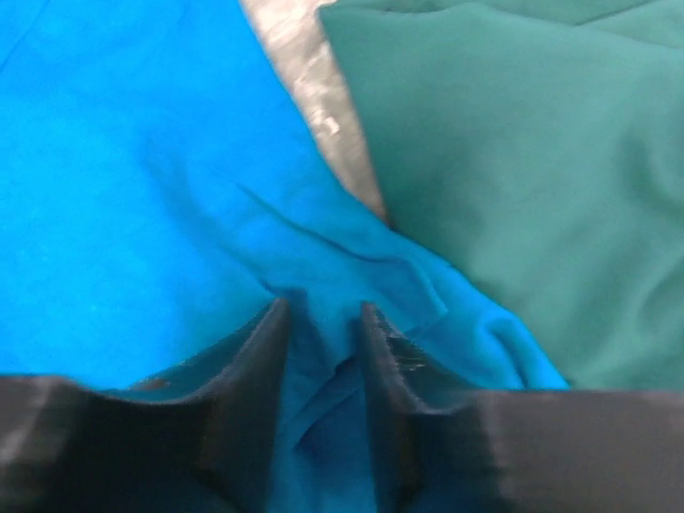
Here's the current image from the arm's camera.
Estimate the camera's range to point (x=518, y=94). The camera is 150 mm from point (x=518, y=94).
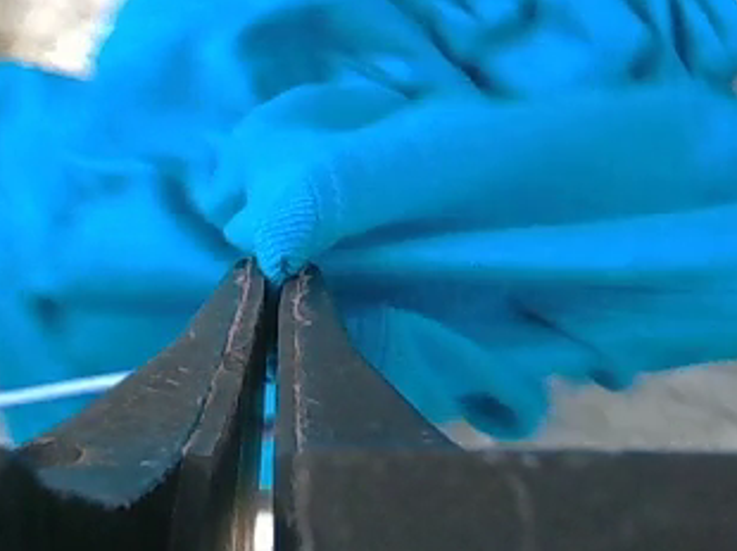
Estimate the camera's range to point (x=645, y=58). The camera is 322 mm from point (x=645, y=58).
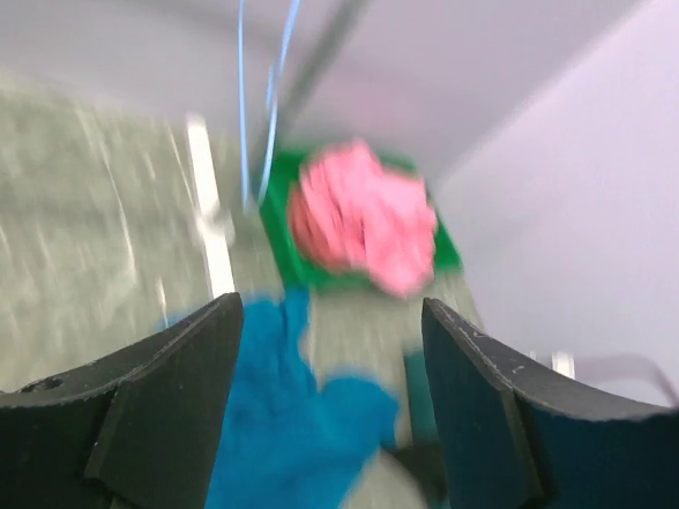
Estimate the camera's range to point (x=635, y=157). The camera is 712 mm from point (x=635, y=157).
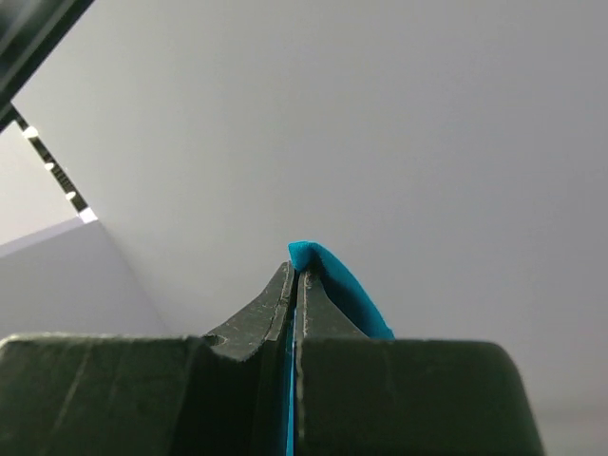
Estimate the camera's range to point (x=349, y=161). The camera is 616 mm from point (x=349, y=161).
